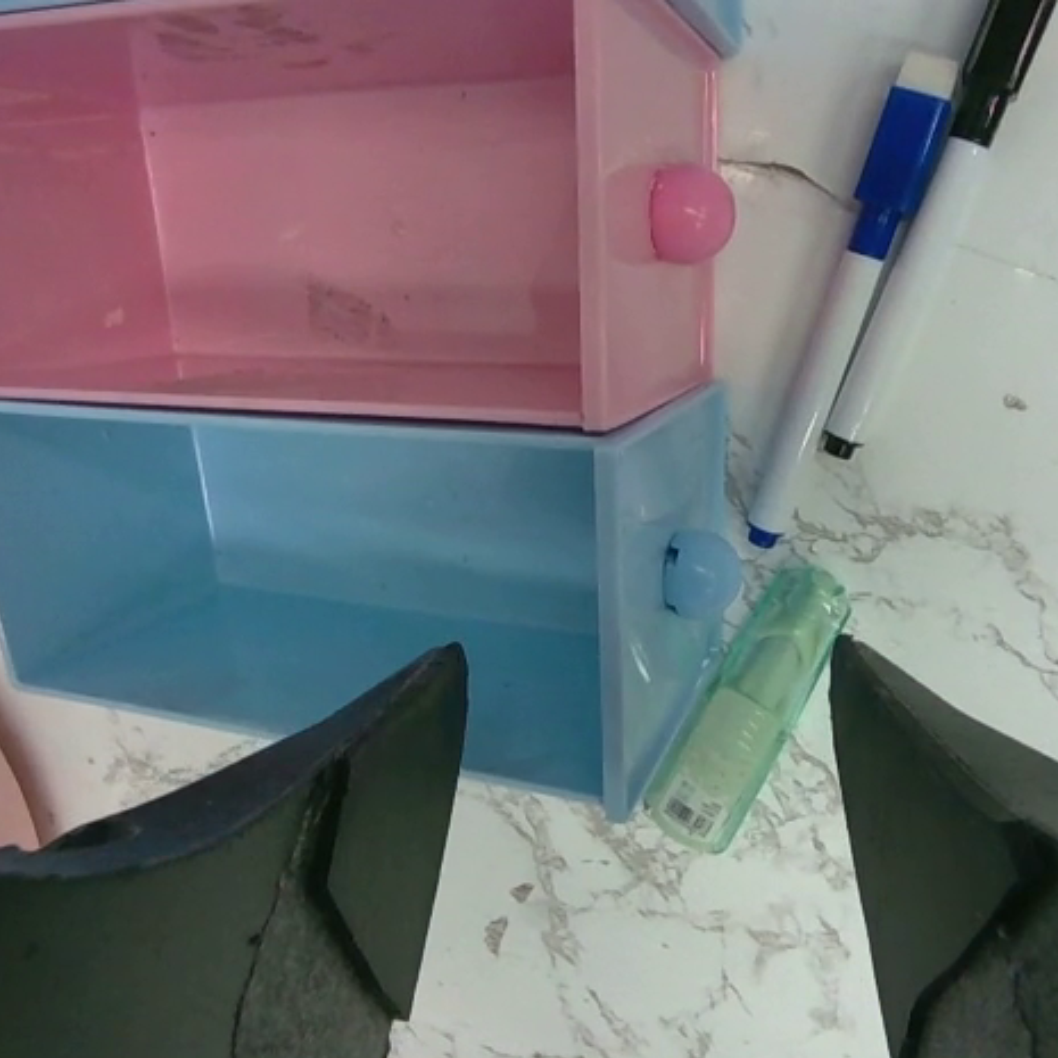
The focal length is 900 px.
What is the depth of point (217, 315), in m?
0.26
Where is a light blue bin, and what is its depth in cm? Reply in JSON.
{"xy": [199, 567], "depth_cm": 27.4}
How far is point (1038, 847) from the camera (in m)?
0.07
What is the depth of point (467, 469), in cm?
24.5
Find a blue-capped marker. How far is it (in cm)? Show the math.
Position in the image: (911, 130)
Edge pixels: (768, 547), (937, 56)
Size in pixels = sqrt((937 - 768)**2 + (547 - 56)**2) = 519 px
Physical size ~ 11.1 cm
Depth = focal length * physical size / size in pixels = 900 * 11.1 / 519 = 19.2 cm
